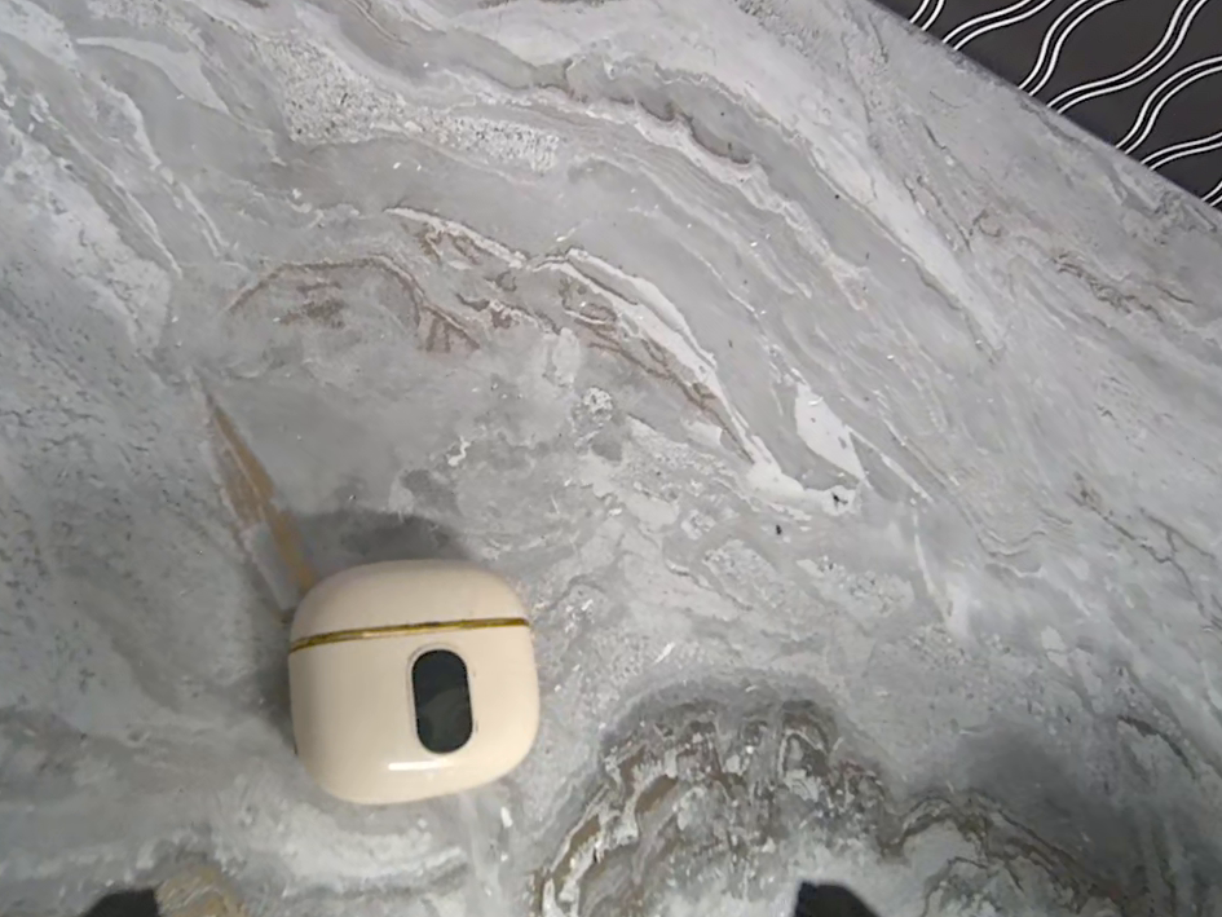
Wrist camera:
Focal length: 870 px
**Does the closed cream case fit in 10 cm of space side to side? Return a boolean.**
True

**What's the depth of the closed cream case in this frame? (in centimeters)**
17.4 cm

